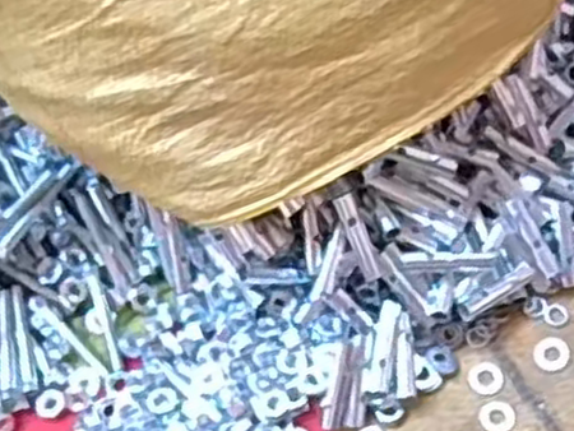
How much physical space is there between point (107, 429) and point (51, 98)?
153 mm

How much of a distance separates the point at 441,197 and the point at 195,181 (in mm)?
124

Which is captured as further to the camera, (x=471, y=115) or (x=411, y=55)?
(x=471, y=115)

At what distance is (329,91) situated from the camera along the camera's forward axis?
16.41 inches

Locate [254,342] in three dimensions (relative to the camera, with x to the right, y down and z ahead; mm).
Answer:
(-16, 62, 457)

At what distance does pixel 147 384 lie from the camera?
1.478 feet

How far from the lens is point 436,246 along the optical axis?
456mm

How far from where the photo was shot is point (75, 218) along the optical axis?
48.1 centimetres

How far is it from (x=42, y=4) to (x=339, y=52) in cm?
12.3

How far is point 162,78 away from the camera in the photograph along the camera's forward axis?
40.7 cm

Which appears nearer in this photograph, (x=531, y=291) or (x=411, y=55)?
(x=411, y=55)

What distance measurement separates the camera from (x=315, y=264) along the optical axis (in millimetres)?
452

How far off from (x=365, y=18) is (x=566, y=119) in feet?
0.460

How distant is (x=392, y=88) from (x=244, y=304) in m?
0.128

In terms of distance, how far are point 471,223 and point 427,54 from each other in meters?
0.095

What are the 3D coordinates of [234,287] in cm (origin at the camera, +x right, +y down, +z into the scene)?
(-2.6, 3.6, 46.5)

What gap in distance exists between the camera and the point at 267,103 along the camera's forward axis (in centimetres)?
41.2

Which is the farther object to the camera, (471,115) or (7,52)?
(471,115)

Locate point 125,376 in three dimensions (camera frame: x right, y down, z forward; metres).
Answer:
(-0.079, 0.079, 0.459)

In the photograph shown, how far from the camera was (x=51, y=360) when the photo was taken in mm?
470

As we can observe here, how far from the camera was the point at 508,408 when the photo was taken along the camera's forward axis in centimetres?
43.7
